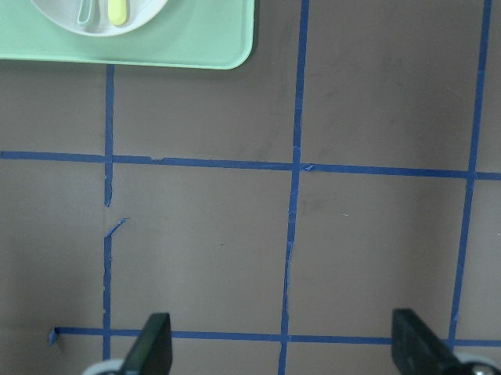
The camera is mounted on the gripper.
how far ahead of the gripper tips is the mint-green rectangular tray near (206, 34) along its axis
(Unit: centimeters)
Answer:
31.7
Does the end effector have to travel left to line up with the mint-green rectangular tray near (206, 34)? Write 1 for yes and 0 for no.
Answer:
1
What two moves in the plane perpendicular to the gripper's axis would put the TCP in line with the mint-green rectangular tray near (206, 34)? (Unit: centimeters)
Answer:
left: 7.2 / up: 21.9
